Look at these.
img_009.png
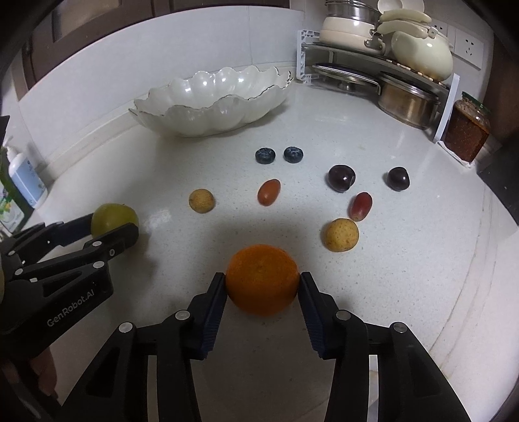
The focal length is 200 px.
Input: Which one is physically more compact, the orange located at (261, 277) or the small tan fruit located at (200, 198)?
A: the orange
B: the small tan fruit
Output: B
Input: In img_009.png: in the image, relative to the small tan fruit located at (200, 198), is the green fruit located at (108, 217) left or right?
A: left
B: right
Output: A
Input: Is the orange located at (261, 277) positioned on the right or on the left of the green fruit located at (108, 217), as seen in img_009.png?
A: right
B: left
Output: A
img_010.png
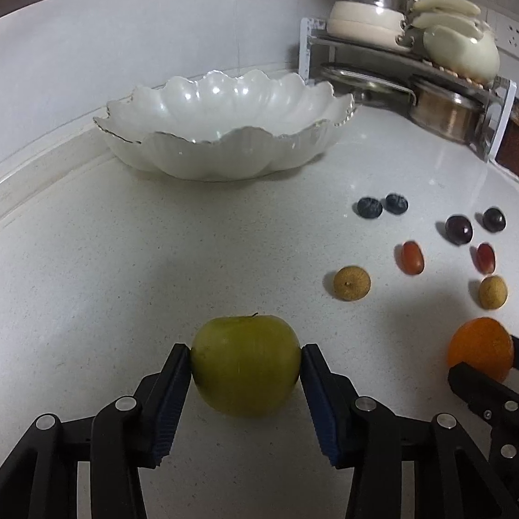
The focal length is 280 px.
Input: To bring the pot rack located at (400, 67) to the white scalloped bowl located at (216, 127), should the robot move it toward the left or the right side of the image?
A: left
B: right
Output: A
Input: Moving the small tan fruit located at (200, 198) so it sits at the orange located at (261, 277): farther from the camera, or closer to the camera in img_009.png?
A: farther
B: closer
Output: B
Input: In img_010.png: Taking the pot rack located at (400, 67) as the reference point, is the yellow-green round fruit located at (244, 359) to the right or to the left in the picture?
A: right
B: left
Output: B
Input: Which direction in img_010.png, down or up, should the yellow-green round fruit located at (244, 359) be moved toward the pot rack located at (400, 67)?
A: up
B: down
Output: A
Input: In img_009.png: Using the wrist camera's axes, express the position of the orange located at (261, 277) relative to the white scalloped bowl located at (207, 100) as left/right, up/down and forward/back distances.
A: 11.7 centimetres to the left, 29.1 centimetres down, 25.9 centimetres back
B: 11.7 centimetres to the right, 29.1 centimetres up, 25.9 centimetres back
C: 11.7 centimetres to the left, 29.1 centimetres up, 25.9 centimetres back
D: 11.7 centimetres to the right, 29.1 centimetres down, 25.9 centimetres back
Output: D
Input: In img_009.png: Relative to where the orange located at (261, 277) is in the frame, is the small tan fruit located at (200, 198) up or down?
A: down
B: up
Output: B
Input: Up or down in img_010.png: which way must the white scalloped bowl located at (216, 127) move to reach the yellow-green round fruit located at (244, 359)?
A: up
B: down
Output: B
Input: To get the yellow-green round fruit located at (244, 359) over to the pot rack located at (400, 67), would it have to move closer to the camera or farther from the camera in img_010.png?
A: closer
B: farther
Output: B
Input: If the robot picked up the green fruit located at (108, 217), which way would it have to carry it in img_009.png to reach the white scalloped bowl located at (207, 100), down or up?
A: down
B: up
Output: B
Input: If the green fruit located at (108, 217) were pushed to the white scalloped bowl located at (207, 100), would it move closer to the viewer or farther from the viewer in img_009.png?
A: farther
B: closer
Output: A
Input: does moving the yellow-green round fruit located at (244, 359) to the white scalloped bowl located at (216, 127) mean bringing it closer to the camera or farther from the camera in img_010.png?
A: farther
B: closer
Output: A
